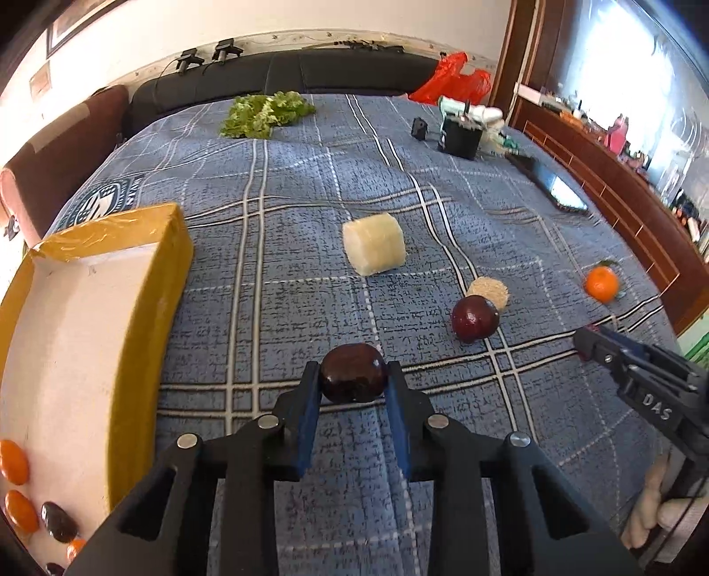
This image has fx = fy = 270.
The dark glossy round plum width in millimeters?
About 28 millimeters.
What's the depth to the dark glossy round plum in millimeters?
About 108 millimeters.
